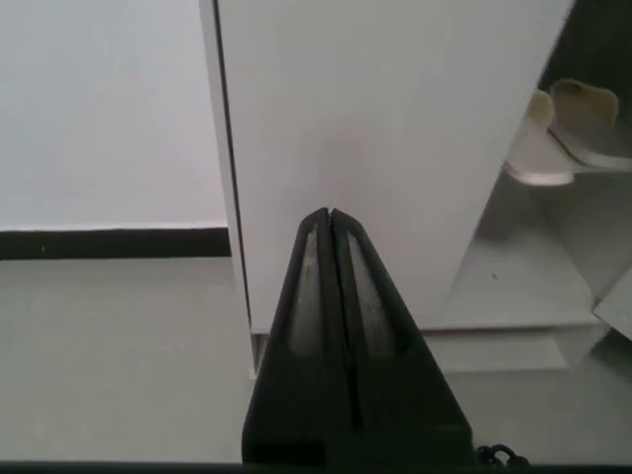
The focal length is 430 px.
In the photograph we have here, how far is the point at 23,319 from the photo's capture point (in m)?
0.715

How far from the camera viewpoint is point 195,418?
623mm

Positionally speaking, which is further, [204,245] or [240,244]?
[204,245]

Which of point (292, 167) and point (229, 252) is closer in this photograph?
point (292, 167)

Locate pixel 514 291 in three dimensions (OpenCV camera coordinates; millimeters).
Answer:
(288, 80, 644)

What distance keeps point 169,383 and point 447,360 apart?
441 millimetres

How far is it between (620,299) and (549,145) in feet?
0.786

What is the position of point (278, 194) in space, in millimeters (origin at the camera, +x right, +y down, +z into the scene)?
(-35, -39, 395)

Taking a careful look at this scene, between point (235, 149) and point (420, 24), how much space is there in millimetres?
167

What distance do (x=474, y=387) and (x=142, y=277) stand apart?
0.604 m

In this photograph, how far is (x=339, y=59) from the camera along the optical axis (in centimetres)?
31.7

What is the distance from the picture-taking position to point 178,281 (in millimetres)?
785

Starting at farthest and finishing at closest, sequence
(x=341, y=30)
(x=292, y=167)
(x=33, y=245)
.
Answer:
(x=33, y=245) > (x=292, y=167) > (x=341, y=30)

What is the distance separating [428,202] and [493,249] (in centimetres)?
32.6

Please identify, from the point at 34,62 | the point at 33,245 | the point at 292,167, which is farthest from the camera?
the point at 33,245

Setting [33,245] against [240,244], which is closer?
[240,244]

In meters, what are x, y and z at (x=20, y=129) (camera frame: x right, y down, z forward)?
(-0.445, -0.161, 0.627)

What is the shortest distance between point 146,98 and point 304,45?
390mm

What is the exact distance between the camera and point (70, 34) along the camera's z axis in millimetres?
544

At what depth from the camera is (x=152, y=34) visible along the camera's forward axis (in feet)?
1.813

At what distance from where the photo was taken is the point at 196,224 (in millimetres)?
780

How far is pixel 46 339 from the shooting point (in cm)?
69.3

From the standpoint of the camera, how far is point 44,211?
733mm
